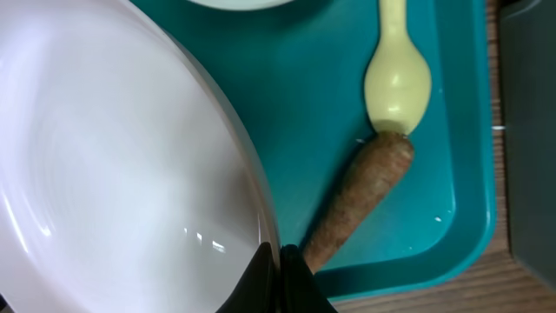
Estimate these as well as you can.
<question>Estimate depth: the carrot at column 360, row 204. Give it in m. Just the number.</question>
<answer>0.155</answer>
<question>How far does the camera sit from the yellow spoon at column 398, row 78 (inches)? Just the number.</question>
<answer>5.7</answer>
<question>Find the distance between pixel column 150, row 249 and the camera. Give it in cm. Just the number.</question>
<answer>13.2</answer>
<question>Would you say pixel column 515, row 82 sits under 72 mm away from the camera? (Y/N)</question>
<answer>N</answer>
